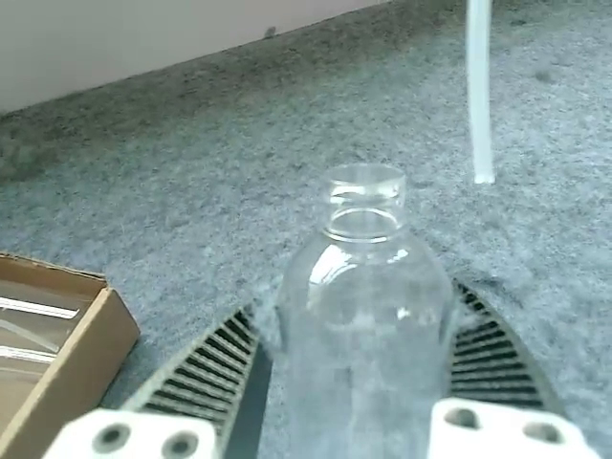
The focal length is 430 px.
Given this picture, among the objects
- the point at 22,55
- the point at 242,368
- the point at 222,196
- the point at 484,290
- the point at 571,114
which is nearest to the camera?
the point at 242,368

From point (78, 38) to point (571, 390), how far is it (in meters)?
0.435

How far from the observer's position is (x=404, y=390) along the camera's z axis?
11.3 centimetres

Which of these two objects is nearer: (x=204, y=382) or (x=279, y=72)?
(x=204, y=382)

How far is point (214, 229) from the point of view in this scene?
271 mm

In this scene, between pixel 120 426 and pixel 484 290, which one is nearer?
pixel 120 426

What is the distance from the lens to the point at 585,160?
29.0 cm

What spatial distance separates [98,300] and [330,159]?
0.595 feet

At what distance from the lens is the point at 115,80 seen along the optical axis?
0.409m

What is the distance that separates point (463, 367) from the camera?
9.4 cm

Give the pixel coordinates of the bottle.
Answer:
(364, 316)

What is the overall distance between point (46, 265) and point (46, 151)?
17.5cm

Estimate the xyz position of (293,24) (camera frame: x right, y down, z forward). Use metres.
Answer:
(-0.013, -0.216, 0.460)

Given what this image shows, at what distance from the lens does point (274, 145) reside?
0.325 m

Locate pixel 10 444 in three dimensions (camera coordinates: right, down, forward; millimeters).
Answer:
(-104, 77, 152)

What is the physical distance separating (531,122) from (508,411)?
0.299 meters

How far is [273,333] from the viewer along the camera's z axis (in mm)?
116

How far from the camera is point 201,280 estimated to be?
24.5 cm
